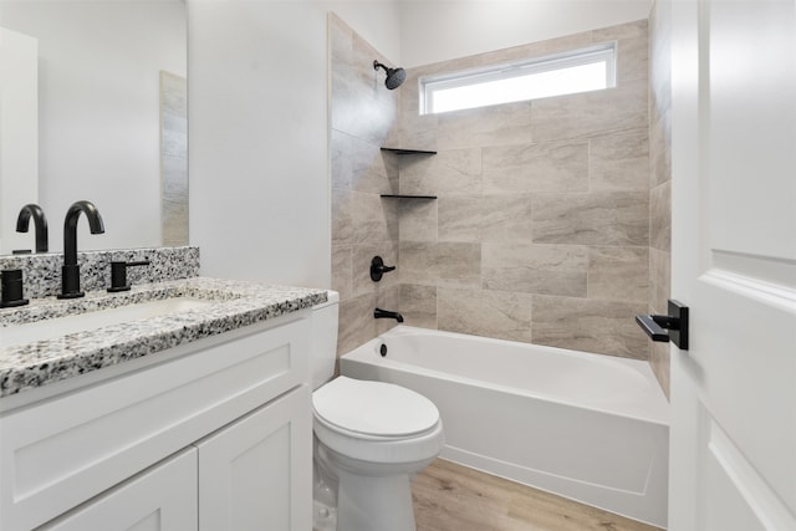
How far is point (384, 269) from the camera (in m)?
2.395
